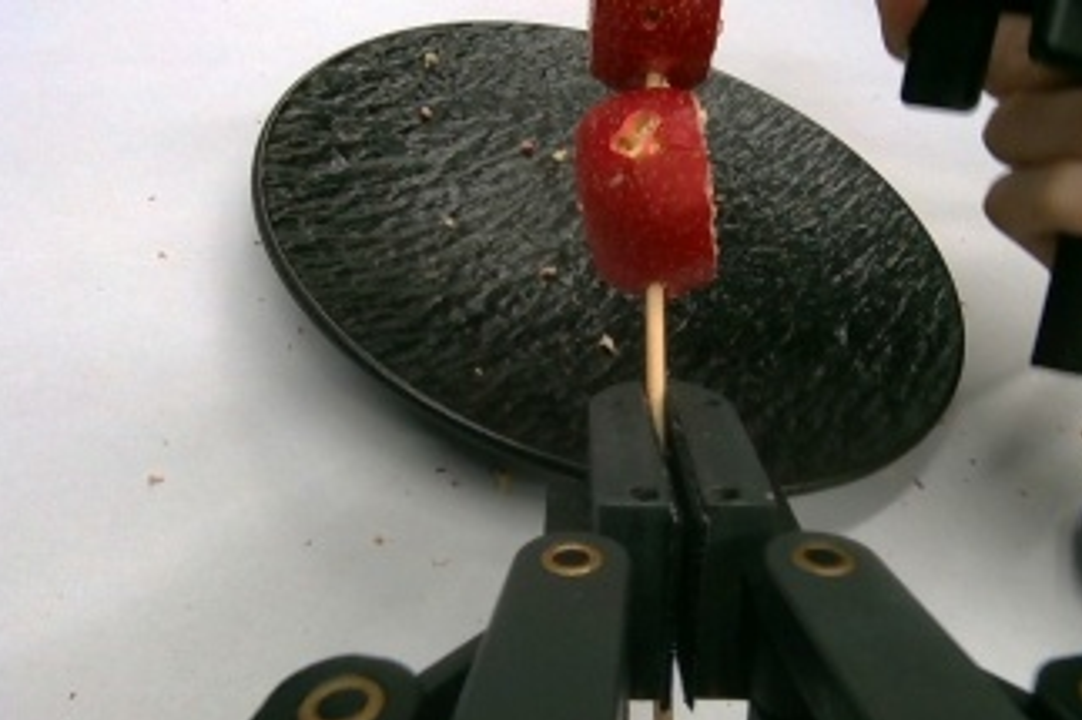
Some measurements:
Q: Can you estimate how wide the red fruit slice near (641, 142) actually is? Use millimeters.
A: 18 mm
